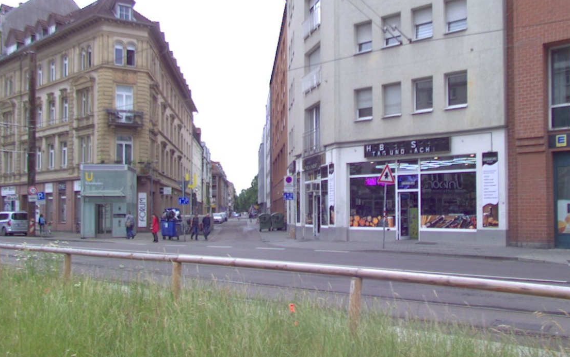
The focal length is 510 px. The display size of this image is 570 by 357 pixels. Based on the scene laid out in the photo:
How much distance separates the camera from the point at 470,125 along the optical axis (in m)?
20.1

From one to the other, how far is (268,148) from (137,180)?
35404 millimetres

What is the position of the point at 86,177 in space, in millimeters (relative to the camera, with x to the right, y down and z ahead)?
(-12294, -20, 32282)

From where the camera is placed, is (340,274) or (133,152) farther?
(133,152)

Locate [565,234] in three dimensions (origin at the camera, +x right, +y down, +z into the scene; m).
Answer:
(10.18, 1.96, 18.40)

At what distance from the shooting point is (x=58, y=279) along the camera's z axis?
7.26m

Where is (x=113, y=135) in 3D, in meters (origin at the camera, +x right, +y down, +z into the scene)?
(-12.59, -3.08, 38.30)

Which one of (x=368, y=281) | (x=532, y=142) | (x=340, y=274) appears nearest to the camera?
(x=368, y=281)

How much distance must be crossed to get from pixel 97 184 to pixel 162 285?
2357 centimetres

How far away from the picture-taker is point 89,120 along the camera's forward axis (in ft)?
129

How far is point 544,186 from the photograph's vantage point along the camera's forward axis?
18.4 meters

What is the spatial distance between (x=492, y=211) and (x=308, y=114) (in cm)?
1201

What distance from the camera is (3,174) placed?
49.0 meters

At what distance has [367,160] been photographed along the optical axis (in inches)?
908

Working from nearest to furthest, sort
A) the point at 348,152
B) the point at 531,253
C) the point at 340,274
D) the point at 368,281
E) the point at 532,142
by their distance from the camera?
the point at 368,281 < the point at 340,274 < the point at 531,253 < the point at 532,142 < the point at 348,152

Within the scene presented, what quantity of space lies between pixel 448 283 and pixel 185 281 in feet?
18.6

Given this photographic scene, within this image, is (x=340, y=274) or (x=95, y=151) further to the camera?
(x=95, y=151)

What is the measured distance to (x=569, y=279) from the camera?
36.9 feet

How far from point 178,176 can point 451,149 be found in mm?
43078

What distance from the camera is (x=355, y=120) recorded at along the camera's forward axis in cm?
2364

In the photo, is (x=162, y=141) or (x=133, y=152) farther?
(x=162, y=141)

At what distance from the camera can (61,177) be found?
41777 millimetres

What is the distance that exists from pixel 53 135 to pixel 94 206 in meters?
13.7
